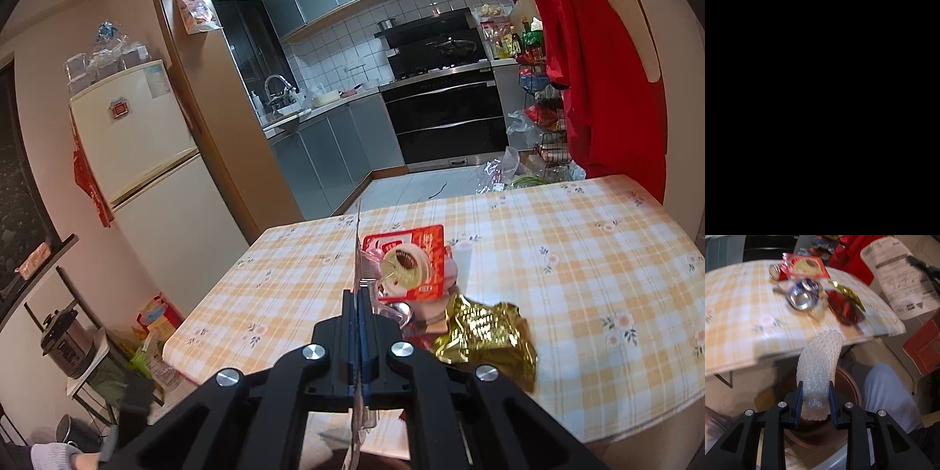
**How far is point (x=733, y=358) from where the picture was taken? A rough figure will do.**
approximately 142 mm

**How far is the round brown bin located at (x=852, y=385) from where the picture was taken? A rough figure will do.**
approximately 345 mm

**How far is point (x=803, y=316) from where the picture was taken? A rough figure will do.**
approximately 247 mm

